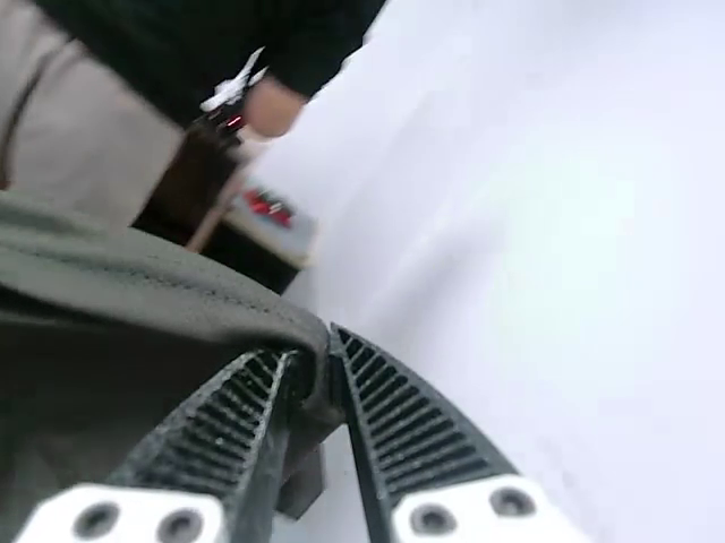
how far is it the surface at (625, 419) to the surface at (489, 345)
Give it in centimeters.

21.3 cm

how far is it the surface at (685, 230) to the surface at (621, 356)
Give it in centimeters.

15.0 cm

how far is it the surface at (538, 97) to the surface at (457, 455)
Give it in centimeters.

90.8 cm

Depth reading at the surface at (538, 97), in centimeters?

88.7 cm

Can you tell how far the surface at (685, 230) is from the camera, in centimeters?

53.5 cm

